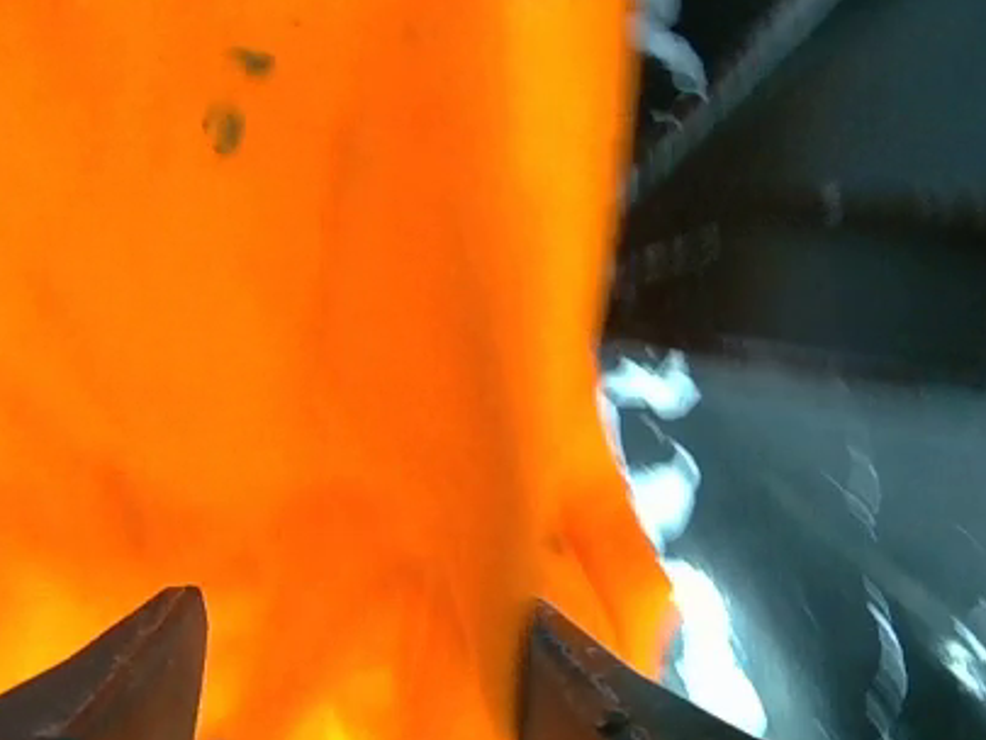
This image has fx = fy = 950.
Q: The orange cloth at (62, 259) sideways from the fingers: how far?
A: Roughly 0.04 metres left for the orange cloth.
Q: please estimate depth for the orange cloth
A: Maybe 0.14 metres.
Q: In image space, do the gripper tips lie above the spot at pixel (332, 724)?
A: Yes.
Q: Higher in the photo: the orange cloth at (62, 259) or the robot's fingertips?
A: In the photo, the orange cloth at (62, 259) appears higher than the robot's fingertips.
